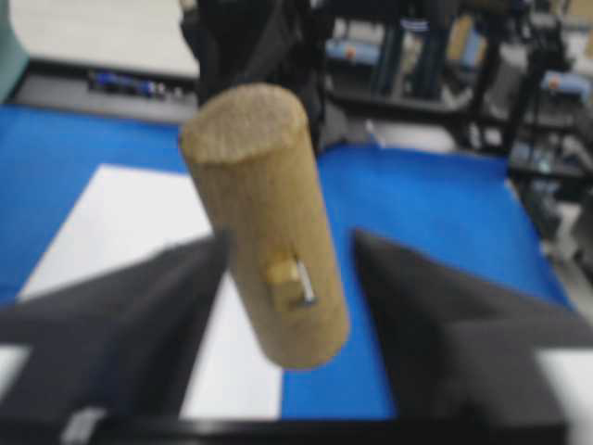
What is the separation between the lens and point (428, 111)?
89.5 cm

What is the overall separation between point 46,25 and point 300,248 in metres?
2.92

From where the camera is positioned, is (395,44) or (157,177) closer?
(157,177)

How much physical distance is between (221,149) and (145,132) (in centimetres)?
61.4

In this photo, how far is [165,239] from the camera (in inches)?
23.20

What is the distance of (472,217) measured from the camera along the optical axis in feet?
2.27

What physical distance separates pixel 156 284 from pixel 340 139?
655 millimetres

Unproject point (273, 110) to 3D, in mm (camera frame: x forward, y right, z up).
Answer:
(185, -6, 34)

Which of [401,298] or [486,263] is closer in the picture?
[401,298]

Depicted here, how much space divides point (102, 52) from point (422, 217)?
2.20m

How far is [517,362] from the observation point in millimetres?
95

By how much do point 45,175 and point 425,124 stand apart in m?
0.52

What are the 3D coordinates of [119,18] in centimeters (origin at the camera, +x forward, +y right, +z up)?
(292.4, -83.6, 99.3)

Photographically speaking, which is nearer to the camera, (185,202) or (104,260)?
(104,260)

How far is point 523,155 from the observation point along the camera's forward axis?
2.779 feet

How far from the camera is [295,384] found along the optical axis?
47.2cm

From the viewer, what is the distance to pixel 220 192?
18.1cm

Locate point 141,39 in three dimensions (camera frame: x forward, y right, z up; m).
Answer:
(2.719, -0.680, 0.827)

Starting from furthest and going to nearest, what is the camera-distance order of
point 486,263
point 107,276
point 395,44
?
point 395,44 → point 486,263 → point 107,276

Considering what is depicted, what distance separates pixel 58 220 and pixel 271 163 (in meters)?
0.48

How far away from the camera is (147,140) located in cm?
74.2

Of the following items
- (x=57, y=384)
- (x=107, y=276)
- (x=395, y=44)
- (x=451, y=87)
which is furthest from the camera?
(x=451, y=87)

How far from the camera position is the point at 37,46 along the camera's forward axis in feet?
8.31
